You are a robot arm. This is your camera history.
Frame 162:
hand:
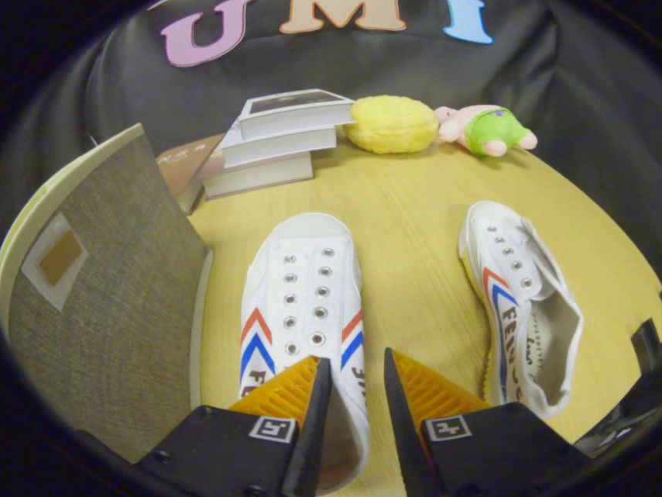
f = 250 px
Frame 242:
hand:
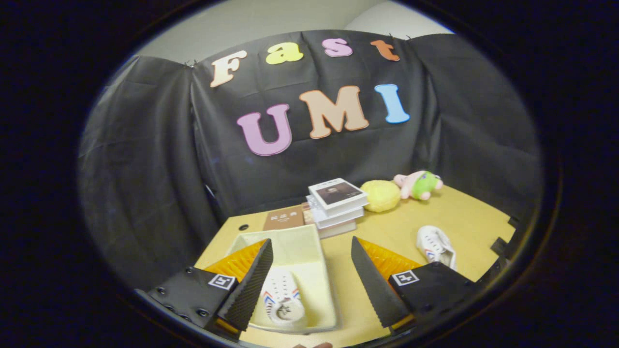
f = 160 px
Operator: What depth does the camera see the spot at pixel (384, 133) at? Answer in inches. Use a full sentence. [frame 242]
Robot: From the lens, the spot at pixel (384, 133) is about 37.3 inches away.
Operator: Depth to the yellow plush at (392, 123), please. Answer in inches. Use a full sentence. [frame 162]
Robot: The distance between the camera and the yellow plush at (392, 123) comes out to 14.5 inches.
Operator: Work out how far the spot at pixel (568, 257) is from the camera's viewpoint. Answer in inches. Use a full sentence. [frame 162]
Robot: The spot at pixel (568, 257) has a depth from the camera of 8.7 inches.
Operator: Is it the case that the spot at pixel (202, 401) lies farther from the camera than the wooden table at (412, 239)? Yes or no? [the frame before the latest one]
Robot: No.
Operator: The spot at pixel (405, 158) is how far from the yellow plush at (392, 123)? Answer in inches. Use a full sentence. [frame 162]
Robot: The yellow plush at (392, 123) and the spot at pixel (405, 158) sit about 3.1 inches from each other.
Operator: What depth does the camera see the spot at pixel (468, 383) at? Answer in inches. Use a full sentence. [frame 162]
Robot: The spot at pixel (468, 383) has a depth from the camera of 5.8 inches.
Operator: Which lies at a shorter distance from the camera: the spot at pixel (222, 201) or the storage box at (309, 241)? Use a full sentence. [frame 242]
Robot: Comparing how far the spot at pixel (222, 201) and the storage box at (309, 241) are from the camera, the nearer is the storage box at (309, 241).
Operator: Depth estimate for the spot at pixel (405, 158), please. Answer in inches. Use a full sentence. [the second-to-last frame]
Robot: The camera depth at the spot at pixel (405, 158) is 16.2 inches.
